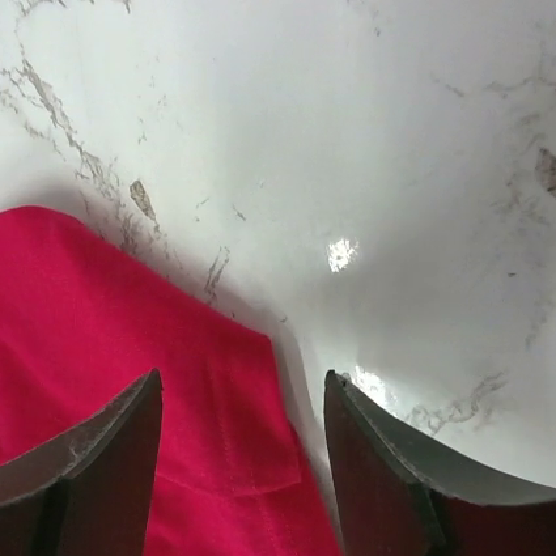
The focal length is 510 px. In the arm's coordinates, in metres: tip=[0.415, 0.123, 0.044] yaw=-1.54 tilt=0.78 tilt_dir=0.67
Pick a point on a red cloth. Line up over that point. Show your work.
Red cloth: pixel (29, 321)
Going straight down, the gripper lands at: (281, 359)
Offset right in the picture: about -0.114 m
Offset up in the picture: about 0.001 m
Picture right, in the arm's axes = (cos(yaw), sin(yaw)) = (cos(-1.54), sin(-1.54)) = (0.031, -1.000)
Picture up, in the arm's axes = (-sin(yaw), cos(yaw)) = (1.000, 0.031)
Move = offset right * picture right + offset up * picture up = -0.114 * (0.031, -1.000) + 0.001 * (1.000, 0.031) = (-0.003, 0.114) m
Goal = tip + move = (0.415, 0.123) + (-0.003, 0.114) = (0.412, 0.237) m
Length of the move = sqrt((-0.003)^2 + 0.114^2) = 0.114 m
Lined up before the move (within 0.02 m)? 0.114 >= 0.02, so no
